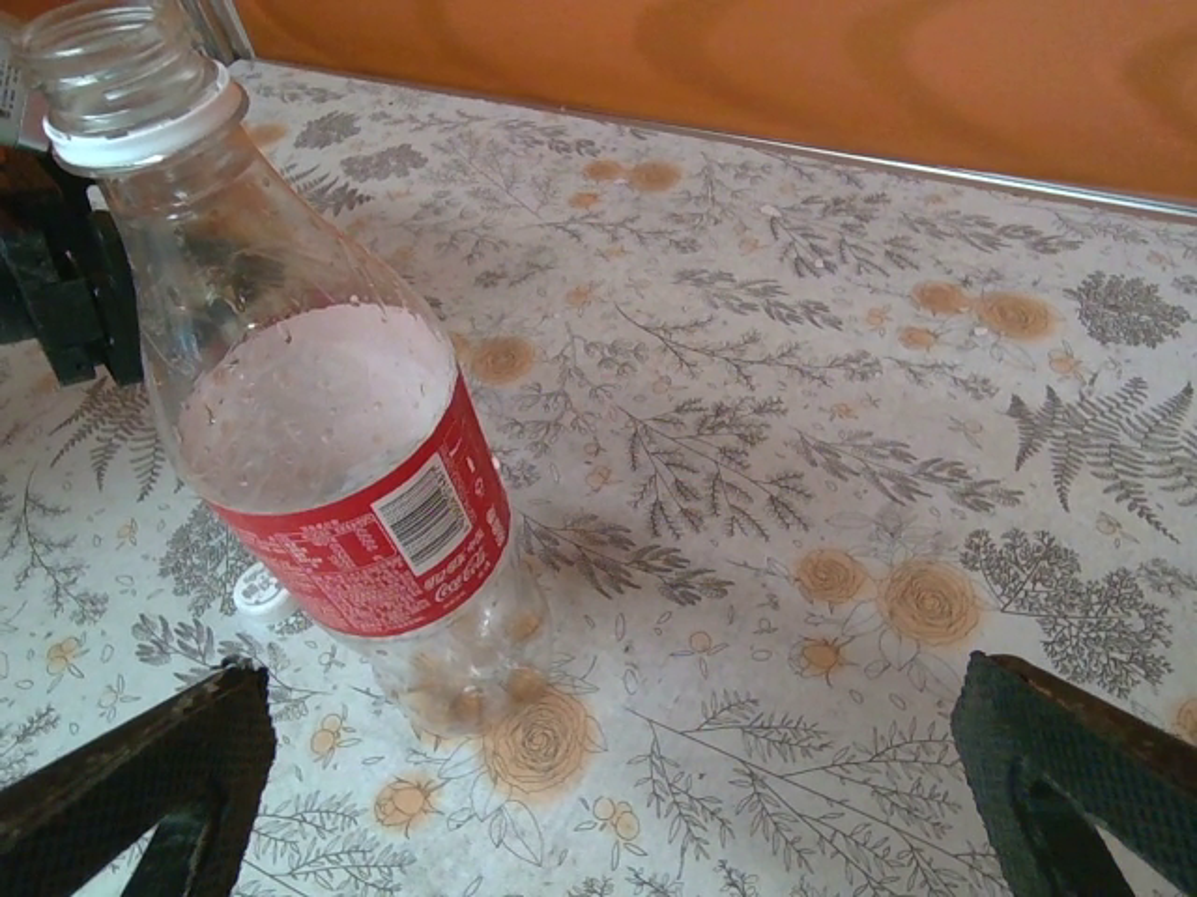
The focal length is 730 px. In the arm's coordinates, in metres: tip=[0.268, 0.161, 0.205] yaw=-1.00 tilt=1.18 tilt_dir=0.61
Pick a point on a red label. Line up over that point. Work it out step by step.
Red label: at (388, 559)
Spot straight below the gripper: below the picture
Offset right in the picture ≈ -0.061 m
Offset up in the picture ≈ 0.059 m
Picture right, in the arm's axes = (cos(yaw), sin(yaw)) = (cos(-1.00), sin(-1.00)) = (0.540, -0.841)
Picture up, in the arm's axes = (-sin(yaw), cos(yaw)) = (0.841, 0.540)
Move = offset right × picture right + offset up × picture up = -0.061 × (0.540, -0.841) + 0.059 × (0.841, 0.540) = (0.017, 0.083) m
Goal = tip + move = (0.268, 0.161) + (0.017, 0.083) = (0.285, 0.244) m
Length of the move = √(0.017² + 0.083²) = 0.085 m
Lined up before moving (within 0.02 m)? 0.085 ≥ 0.02, so no
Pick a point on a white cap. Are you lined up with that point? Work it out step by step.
White cap: at (259, 597)
Spot straight below the gripper: below the picture
Offset right in the picture ≈ -0.177 m
Offset up in the picture ≈ 0.128 m
Picture right, in the arm's axes = (cos(yaw), sin(yaw)) = (cos(-1.00), sin(-1.00)) = (0.540, -0.841)
Picture up, in the arm's axes = (-sin(yaw), cos(yaw)) = (0.841, 0.540)
Move = offset right × picture right + offset up × picture up = -0.177 × (0.540, -0.841) + 0.128 × (0.841, 0.540) = (0.012, 0.218) m
Goal = tip + move = (0.268, 0.161) + (0.012, 0.218) = (0.280, 0.379) m
Length of the move = √(0.012² + 0.218²) = 0.218 m
Lined up (within 0.02 m)? 0.218 ≥ 0.02, so no
